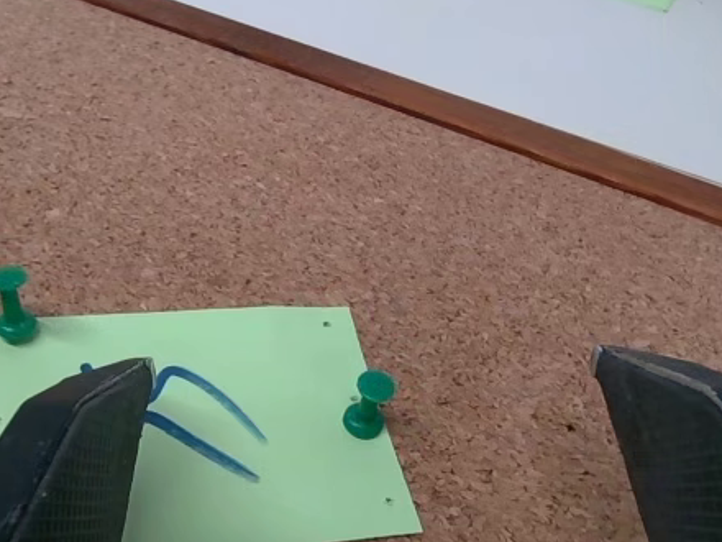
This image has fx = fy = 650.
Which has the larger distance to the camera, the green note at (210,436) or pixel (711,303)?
pixel (711,303)

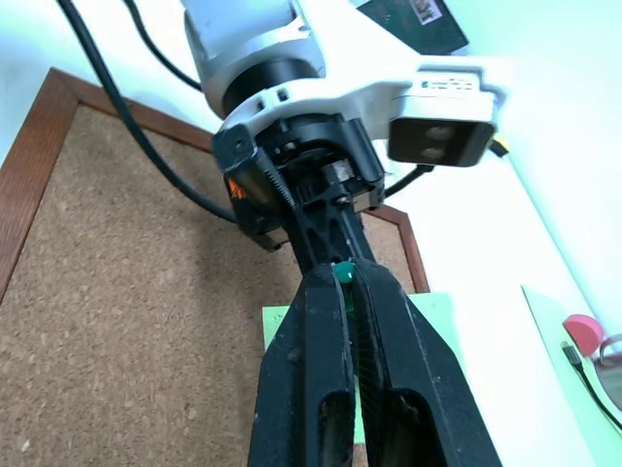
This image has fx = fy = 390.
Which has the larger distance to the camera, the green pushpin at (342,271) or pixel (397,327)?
the green pushpin at (342,271)

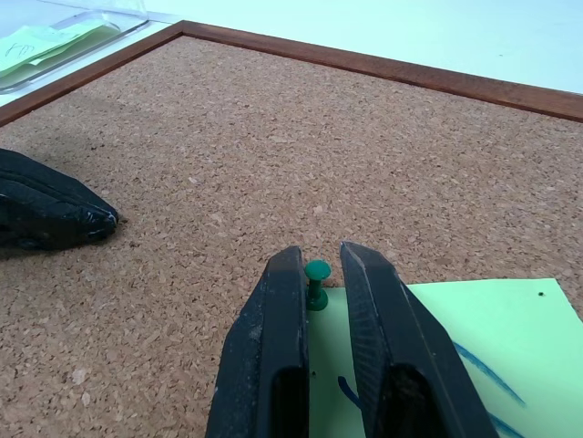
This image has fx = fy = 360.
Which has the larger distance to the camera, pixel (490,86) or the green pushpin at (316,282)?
pixel (490,86)

